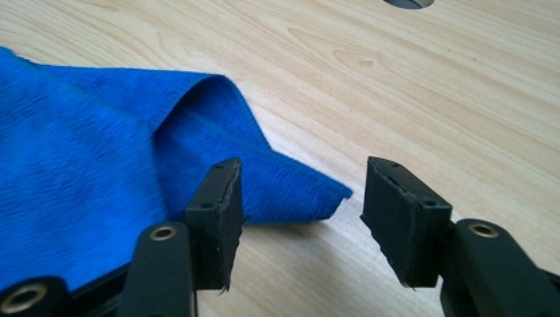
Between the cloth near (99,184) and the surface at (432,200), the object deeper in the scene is the cloth near (99,184).
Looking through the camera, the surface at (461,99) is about 178mm away.
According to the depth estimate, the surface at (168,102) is 140mm from the camera.
